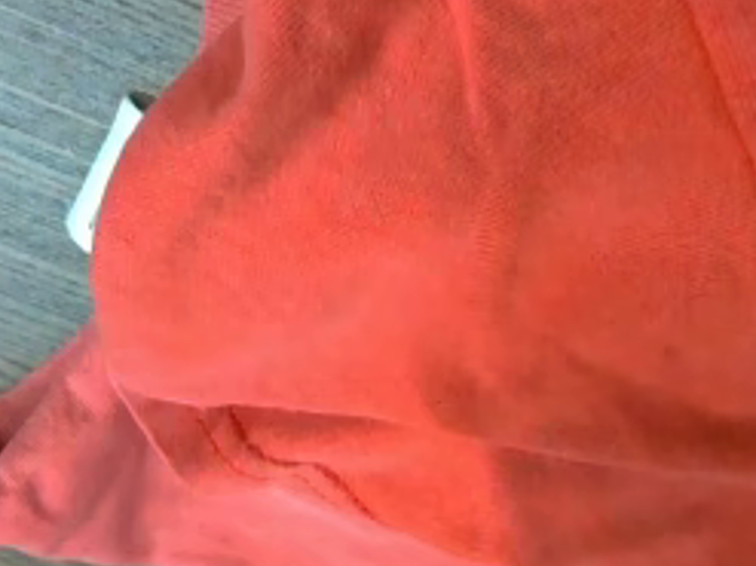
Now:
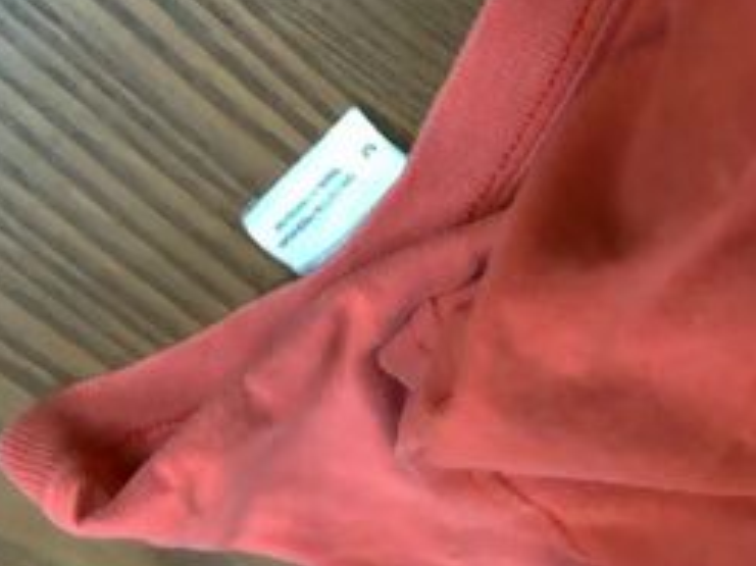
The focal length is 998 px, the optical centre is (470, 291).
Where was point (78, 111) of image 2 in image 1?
out of view
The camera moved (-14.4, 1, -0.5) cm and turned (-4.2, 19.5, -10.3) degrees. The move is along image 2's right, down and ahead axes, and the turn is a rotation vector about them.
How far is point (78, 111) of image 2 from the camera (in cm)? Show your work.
In image 1: out of view, so can't triangulate
Depth by eye ≈ 17.4 cm
